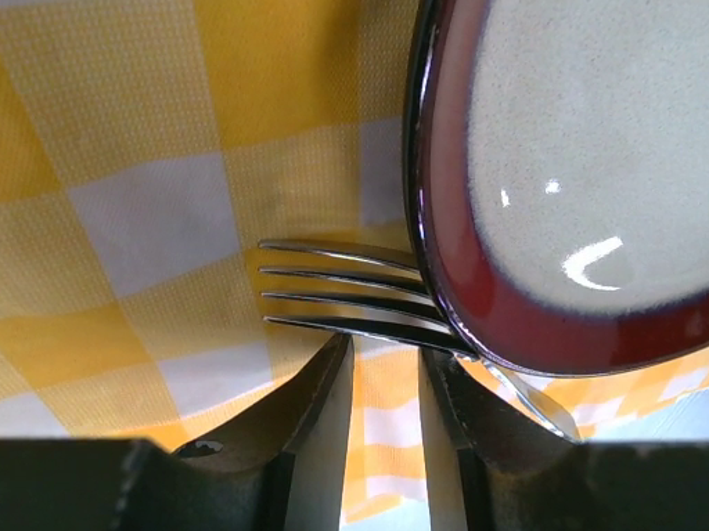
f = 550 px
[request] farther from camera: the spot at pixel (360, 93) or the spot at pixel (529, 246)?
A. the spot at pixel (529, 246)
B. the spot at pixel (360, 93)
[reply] A.
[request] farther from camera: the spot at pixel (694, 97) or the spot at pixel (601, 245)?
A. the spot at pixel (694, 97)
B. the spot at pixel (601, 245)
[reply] B.
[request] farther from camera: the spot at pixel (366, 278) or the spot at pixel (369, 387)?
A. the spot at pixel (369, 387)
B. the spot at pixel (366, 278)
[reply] A.
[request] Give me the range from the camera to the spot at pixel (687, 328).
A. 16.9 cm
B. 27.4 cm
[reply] A.
